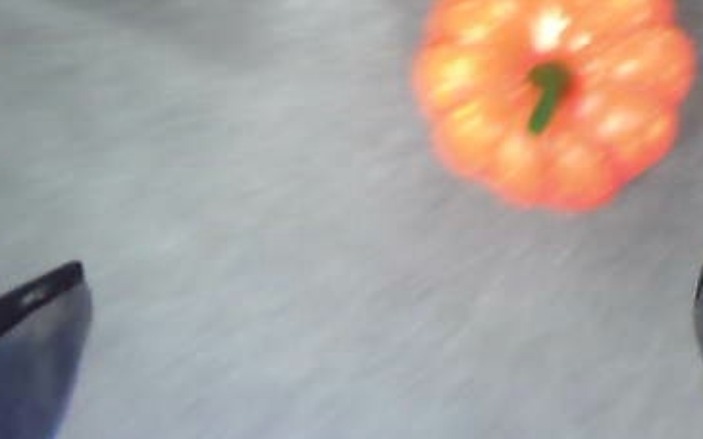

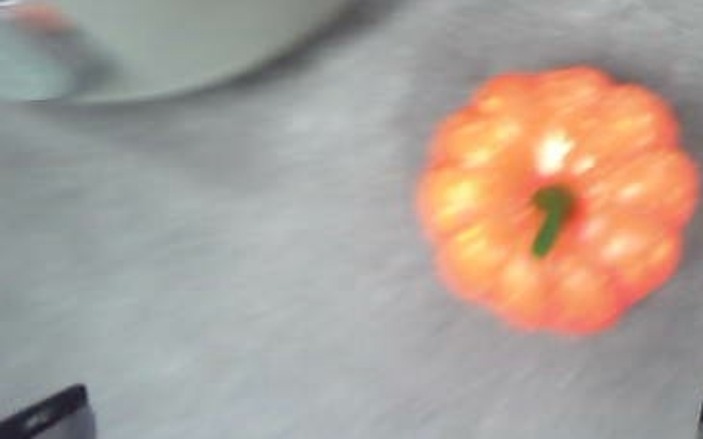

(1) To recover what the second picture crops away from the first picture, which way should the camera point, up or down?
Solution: Down.
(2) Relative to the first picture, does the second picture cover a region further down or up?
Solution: Up.
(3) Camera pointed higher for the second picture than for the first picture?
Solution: Yes.
